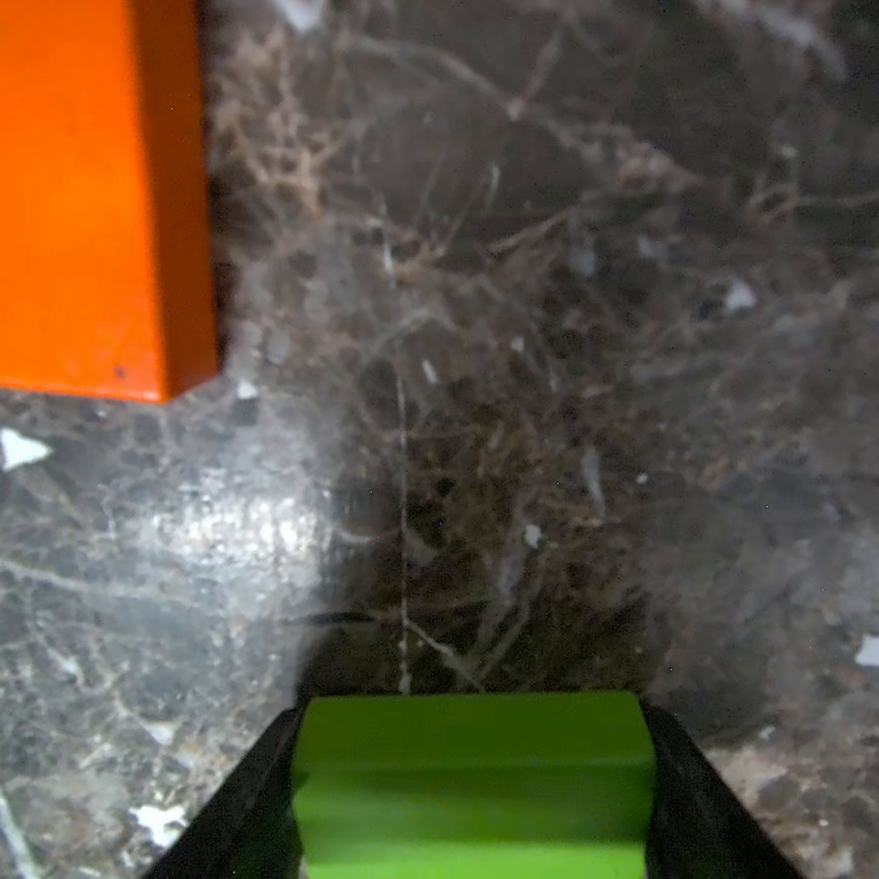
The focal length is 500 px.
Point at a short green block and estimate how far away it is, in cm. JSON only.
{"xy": [440, 785], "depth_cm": 7.8}
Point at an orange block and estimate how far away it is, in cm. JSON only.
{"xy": [34, 101], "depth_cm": 5.1}
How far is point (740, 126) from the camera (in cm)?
6.1
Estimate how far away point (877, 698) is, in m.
0.09
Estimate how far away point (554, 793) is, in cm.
7.8
